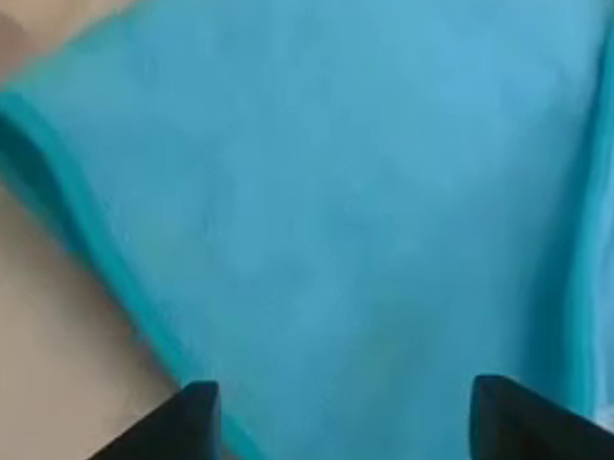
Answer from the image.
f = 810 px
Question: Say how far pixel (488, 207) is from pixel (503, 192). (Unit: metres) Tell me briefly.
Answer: ~0.010 meters

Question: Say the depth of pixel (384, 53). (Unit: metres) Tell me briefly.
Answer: I'd say 0.248 meters.

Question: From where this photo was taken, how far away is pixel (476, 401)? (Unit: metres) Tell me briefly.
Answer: It's about 0.103 meters away.

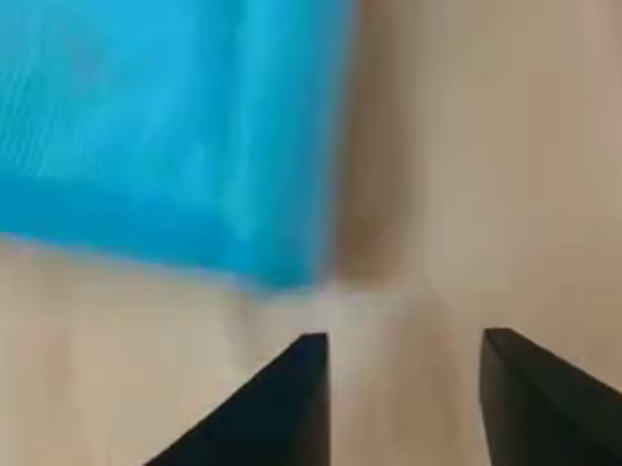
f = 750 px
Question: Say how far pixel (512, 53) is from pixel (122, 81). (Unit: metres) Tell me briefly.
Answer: ~0.084 meters

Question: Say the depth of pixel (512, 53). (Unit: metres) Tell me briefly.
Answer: I'd say 0.143 meters.

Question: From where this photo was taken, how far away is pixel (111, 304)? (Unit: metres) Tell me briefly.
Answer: It's about 0.173 meters away.

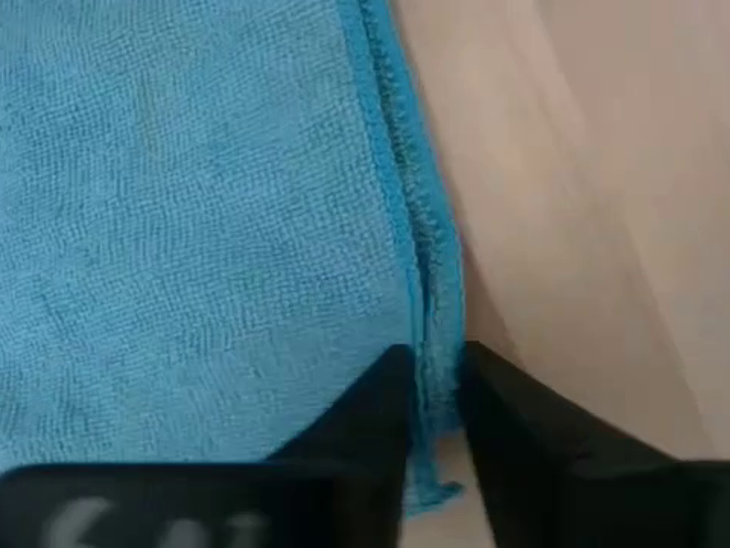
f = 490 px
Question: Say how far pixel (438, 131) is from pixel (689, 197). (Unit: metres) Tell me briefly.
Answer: ~0.050 meters

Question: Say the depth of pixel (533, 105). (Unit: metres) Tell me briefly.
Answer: I'd say 0.099 meters.

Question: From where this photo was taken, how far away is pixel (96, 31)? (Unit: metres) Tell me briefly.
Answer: It's about 0.118 meters away.

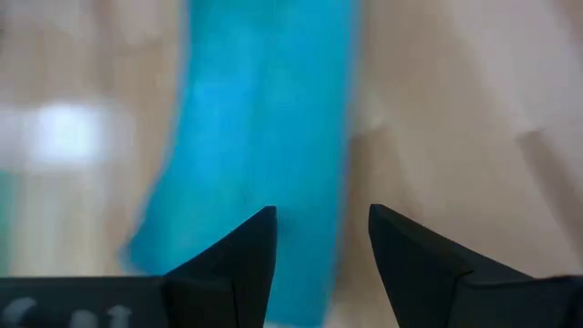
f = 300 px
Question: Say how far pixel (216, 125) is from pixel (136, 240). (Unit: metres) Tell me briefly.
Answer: ~0.100 meters

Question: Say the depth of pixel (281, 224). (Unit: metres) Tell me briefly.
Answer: I'd say 0.153 meters.

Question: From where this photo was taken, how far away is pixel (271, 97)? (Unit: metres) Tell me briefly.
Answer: It's about 0.169 meters away.

